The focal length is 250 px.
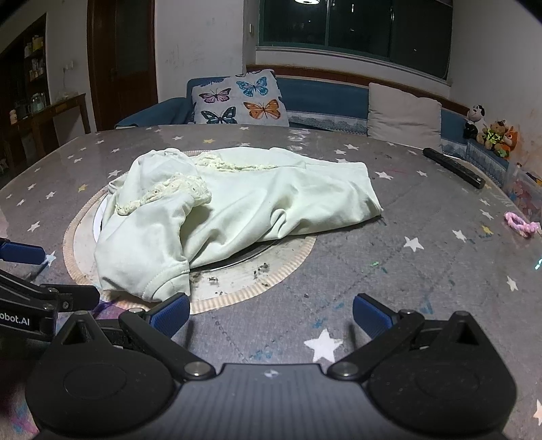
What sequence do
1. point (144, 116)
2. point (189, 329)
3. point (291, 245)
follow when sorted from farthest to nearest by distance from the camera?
1. point (144, 116)
2. point (291, 245)
3. point (189, 329)

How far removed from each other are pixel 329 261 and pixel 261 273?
5.9 centimetres

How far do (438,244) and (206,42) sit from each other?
7.008ft

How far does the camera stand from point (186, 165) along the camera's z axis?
9.90 inches

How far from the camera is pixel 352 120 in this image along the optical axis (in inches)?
64.42

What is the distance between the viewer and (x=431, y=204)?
30.0 cm

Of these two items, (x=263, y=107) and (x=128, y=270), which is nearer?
(x=128, y=270)

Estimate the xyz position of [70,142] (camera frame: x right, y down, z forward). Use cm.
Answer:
(-62.7, -28.6, 55.4)

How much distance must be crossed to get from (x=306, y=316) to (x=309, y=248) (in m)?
0.071

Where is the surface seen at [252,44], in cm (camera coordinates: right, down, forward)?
(-17.2, -173.7, 181.7)

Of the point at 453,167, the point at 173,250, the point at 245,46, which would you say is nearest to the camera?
the point at 173,250

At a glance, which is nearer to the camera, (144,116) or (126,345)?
(126,345)

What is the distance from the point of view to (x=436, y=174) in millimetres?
391

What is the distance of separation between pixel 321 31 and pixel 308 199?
2.610 m

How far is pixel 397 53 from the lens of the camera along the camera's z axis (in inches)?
72.30

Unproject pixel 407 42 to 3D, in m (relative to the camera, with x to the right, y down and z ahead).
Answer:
(1.407, -1.980, 1.730)

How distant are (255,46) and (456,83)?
2.067 meters

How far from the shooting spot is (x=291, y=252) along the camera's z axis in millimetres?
213

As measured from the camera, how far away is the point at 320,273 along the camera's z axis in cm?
19.5

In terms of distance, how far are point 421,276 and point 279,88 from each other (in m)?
1.766

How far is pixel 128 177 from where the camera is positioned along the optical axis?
0.826 ft

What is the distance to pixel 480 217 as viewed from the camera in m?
0.285
